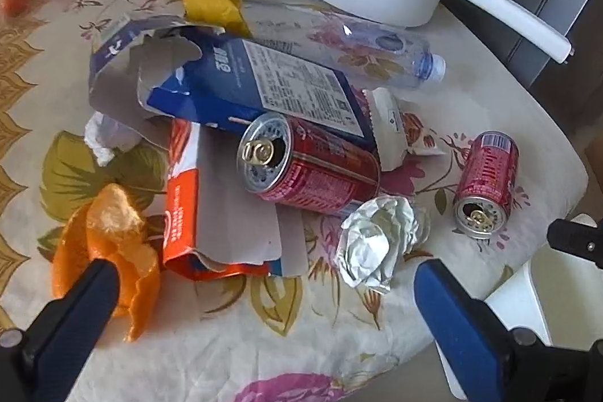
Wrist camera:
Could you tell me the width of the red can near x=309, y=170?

4.8 cm.

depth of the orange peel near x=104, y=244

18.7 cm.

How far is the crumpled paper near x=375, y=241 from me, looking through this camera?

19.9 cm.

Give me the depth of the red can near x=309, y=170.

18.7 cm.

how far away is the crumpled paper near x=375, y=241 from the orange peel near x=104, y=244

16.1 cm.

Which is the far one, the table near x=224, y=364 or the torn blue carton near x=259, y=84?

The torn blue carton.

